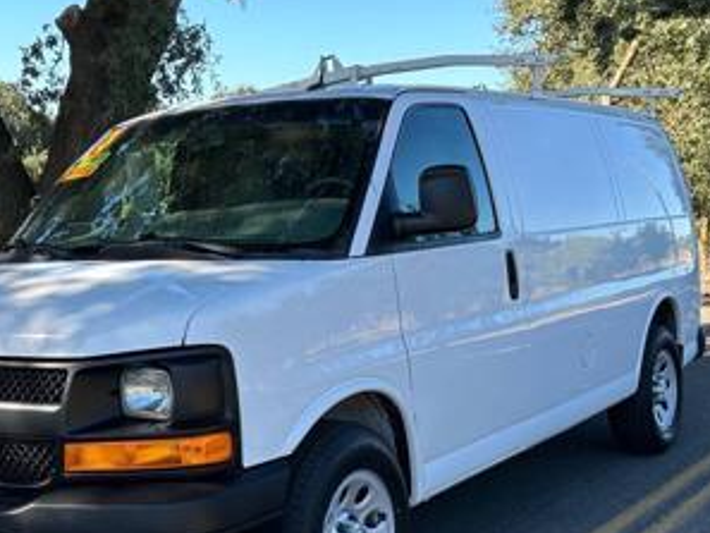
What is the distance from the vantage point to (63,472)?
386 cm

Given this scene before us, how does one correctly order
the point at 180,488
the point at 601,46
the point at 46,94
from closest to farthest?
the point at 180,488 → the point at 46,94 → the point at 601,46

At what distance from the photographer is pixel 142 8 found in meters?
8.46

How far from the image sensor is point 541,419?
6.03m

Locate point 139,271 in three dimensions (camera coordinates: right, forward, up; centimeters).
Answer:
(-80, 433, -2)

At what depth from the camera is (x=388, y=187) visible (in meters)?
4.92

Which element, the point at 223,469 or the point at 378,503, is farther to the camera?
the point at 378,503

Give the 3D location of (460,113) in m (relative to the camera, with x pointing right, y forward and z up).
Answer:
(0.49, 5.64, 0.73)

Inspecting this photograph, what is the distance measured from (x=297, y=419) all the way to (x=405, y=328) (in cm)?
82

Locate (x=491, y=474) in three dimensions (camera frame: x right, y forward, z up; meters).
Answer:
(0.82, 7.23, -1.27)

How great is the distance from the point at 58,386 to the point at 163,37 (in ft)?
16.9

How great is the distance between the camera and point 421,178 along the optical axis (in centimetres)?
481

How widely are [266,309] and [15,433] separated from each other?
95 centimetres

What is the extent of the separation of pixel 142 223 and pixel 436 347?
1.37 metres

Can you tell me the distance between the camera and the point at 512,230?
576 cm

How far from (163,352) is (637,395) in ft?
14.6

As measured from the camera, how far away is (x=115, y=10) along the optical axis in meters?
8.58

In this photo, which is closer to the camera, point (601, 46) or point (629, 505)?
point (629, 505)

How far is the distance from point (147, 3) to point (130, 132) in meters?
2.97

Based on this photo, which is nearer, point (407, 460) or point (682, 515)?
point (407, 460)

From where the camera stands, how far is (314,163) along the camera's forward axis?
5.01m

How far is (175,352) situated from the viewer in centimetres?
382

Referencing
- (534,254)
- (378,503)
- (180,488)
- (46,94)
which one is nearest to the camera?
(180,488)
